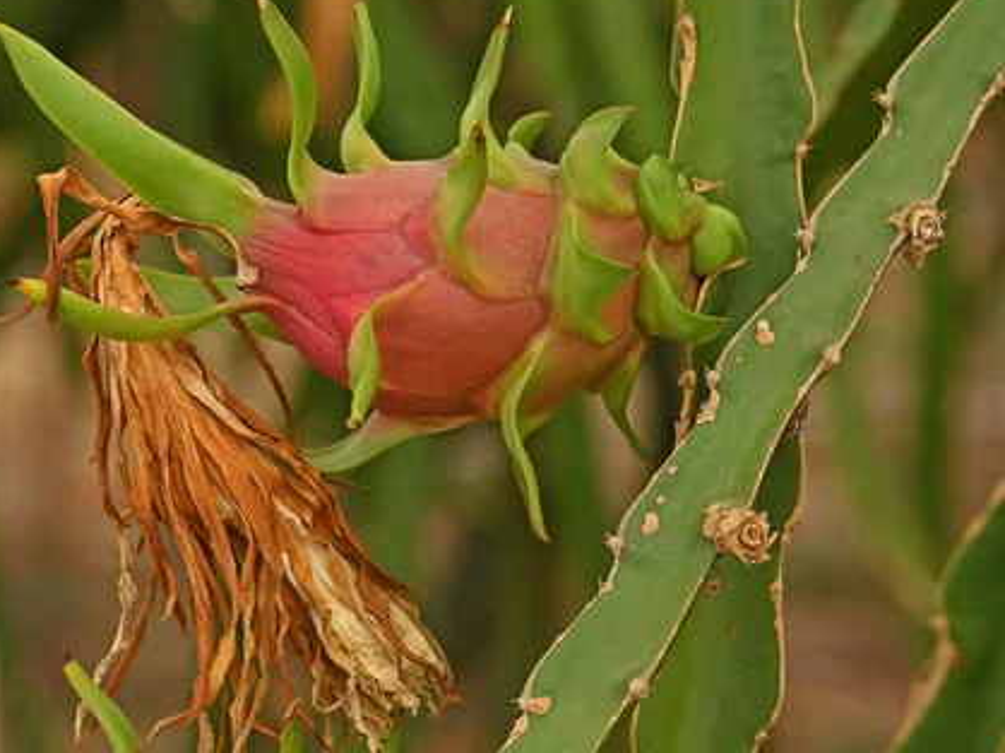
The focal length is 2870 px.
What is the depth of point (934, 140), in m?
0.590
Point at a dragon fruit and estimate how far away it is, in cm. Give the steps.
Position in the image: (426, 251)
Endpoints: (30, 92), (722, 323)
Apparent size = sqrt((722 - 30)^2 + (323 - 92)^2) = 730 px
Actual size ≈ 14.6 cm
Distance = focal length * actual size / apparent size = 2870 * 14.6 / 730 = 57.4 cm
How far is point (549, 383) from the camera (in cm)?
58.3
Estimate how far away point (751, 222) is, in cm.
61.2
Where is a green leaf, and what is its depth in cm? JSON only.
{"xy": [131, 143], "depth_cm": 55.5}
